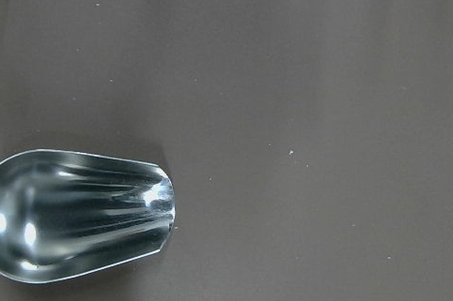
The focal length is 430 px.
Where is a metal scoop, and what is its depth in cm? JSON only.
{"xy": [54, 215], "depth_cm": 33.6}
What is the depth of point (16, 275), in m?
0.314
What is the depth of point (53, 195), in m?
0.336
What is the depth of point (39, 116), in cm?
35.7
